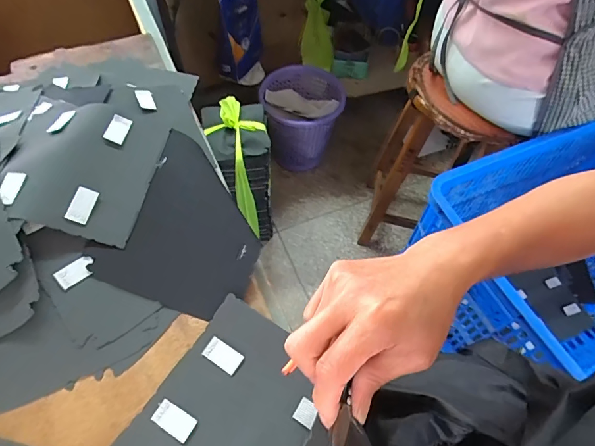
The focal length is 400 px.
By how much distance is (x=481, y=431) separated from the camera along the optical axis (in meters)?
0.320

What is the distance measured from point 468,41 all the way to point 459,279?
66.9 cm

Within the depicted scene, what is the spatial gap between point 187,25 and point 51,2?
71.4 centimetres

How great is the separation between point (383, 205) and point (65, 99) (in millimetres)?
846

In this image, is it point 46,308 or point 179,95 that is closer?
point 46,308

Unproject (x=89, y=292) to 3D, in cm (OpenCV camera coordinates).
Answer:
(-20.4, 6.8, 39.1)

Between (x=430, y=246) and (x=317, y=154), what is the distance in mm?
1230

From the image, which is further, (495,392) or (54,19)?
(54,19)

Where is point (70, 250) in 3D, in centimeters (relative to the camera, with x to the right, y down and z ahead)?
(-22.8, 2.8, 40.0)

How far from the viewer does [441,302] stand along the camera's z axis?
236mm

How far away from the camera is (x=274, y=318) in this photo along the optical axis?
407 mm

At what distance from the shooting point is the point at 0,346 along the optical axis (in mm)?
367

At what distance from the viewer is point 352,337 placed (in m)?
0.210

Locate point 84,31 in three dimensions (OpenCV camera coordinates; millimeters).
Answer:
(-561, -504, 1051)

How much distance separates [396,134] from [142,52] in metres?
0.834

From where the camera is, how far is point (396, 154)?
1.331 m

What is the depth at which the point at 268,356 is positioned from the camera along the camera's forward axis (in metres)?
0.379

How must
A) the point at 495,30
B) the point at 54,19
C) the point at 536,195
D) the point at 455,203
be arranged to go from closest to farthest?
the point at 536,195 → the point at 495,30 → the point at 455,203 → the point at 54,19

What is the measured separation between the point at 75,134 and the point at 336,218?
104.3 cm

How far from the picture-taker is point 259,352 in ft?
1.251

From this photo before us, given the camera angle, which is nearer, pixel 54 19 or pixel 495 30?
pixel 495 30

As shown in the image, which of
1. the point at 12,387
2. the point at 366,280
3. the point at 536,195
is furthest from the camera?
the point at 12,387

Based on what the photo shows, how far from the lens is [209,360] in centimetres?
37.7
